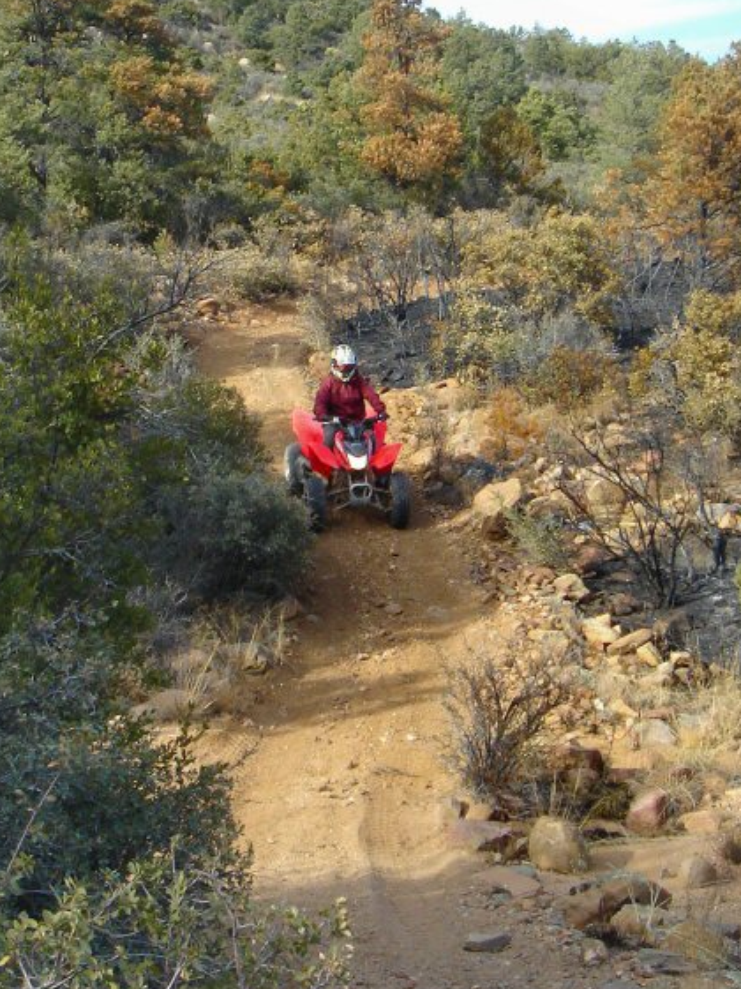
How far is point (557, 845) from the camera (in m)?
6.01
